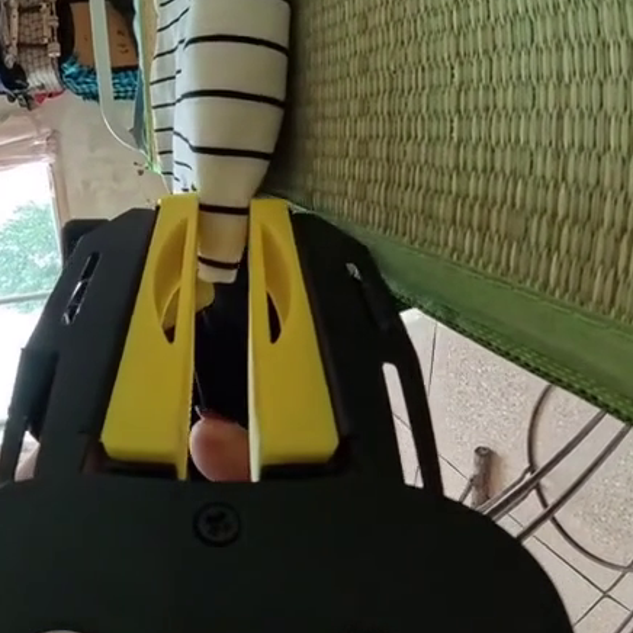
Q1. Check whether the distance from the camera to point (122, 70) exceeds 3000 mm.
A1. No

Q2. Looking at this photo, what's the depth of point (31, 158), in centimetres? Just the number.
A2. 238.7

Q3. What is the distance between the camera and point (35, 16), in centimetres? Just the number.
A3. 145.4

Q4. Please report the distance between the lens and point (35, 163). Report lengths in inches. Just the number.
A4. 95.8

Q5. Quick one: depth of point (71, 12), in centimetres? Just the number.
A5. 164.2

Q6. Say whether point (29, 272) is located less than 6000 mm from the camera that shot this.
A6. Yes

